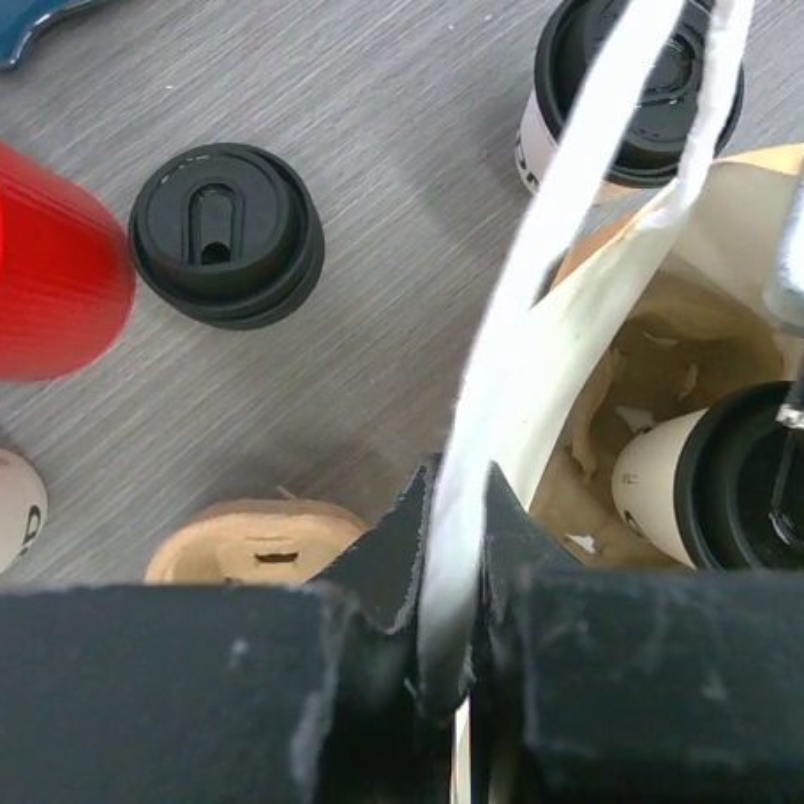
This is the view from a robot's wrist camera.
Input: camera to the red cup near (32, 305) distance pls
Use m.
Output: ~0.257 m
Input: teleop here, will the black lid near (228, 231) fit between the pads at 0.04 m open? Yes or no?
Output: no
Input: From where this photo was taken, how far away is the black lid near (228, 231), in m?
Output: ~0.321 m
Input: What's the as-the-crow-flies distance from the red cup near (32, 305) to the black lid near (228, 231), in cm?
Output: ~9.2 cm
